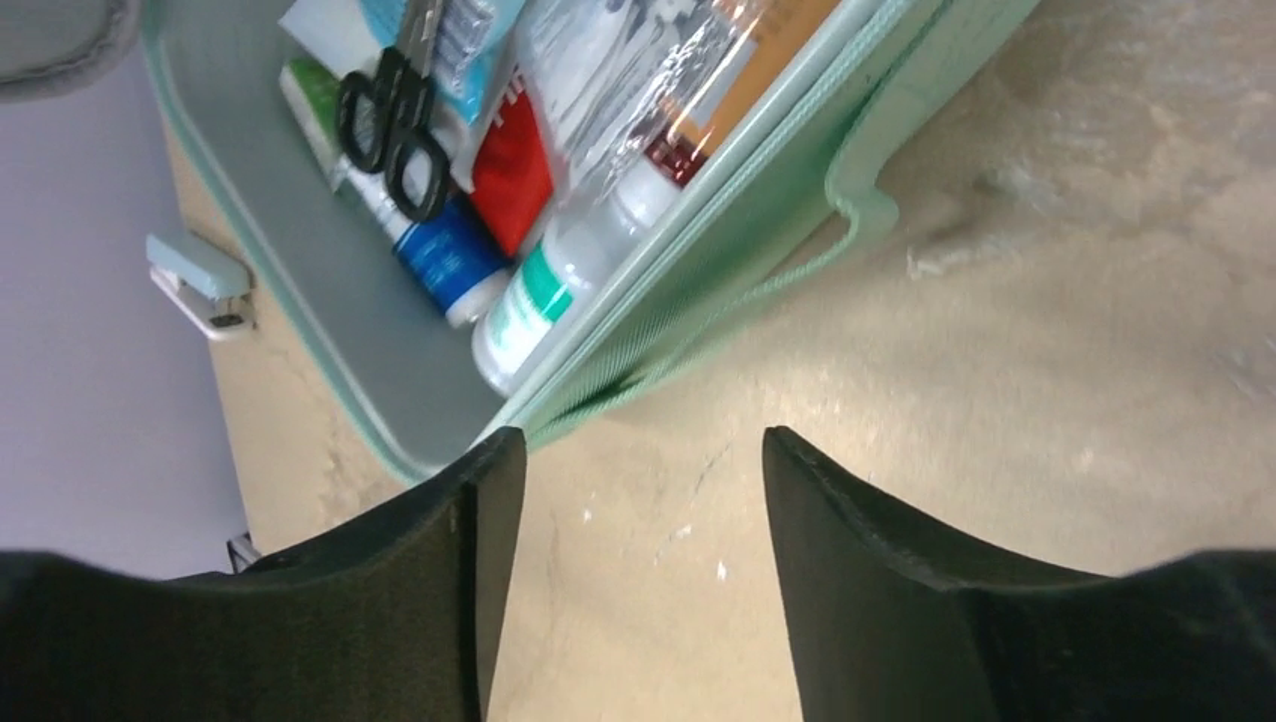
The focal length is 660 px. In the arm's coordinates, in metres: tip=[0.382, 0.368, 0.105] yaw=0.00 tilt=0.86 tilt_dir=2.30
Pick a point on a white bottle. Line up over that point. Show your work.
White bottle: pixel (592, 241)
Where the gripper would land: (807, 357)
Error right in the image ≈ -0.046 m
Error up in the image ≈ 0.039 m
Image right, in the arm's axes = (cos(yaw), sin(yaw)) = (cos(0.00), sin(0.00)) = (1.000, 0.000)
Image up, in the arm's axes = (-sin(yaw), cos(yaw)) = (0.000, 1.000)
Move = error right × image right + error up × image up = -0.046 × (1.000, 0.000) + 0.039 × (0.000, 1.000) = (-0.046, 0.039) m
Target = tip + move = (0.382, 0.368) + (-0.046, 0.039) = (0.336, 0.407) m
Length of the move = √((-0.046)² + 0.039²) = 0.060 m
Lined up before the move (within 0.02 m)? 0.060 ≥ 0.02, so no
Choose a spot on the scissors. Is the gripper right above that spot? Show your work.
Scissors: pixel (396, 91)
Where the gripper would land: (807, 357)
Error right in the image ≈ -0.124 m
Error up in the image ≈ 0.085 m
Image right, in the arm's axes = (cos(yaw), sin(yaw)) = (cos(0.00), sin(0.00)) = (1.000, 0.000)
Image up, in the arm's axes = (-sin(yaw), cos(yaw)) = (0.000, 1.000)
Move = error right × image right + error up × image up = -0.124 × (1.000, 0.000) + 0.085 × (0.000, 1.000) = (-0.124, 0.085) m
Target = tip + move = (0.382, 0.368) + (-0.124, 0.085) = (0.258, 0.453) m
Length of the move = √((-0.124)² + 0.085²) = 0.150 m
Lined up (within 0.02 m)? 0.150 ≥ 0.02, so no
